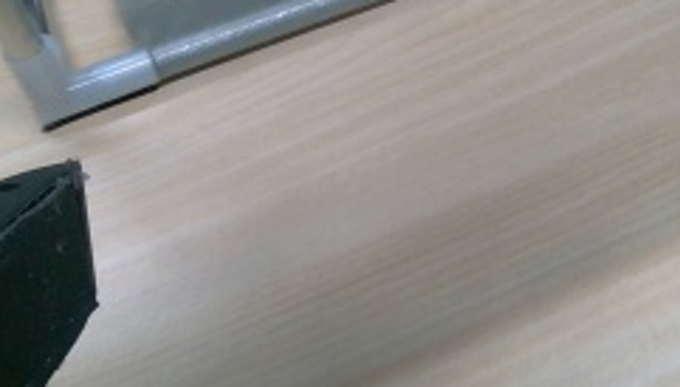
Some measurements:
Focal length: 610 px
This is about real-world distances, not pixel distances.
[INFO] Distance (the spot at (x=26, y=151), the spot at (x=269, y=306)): 9 centimetres
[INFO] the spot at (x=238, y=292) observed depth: 15 centimetres
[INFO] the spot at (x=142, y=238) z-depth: 16 centimetres
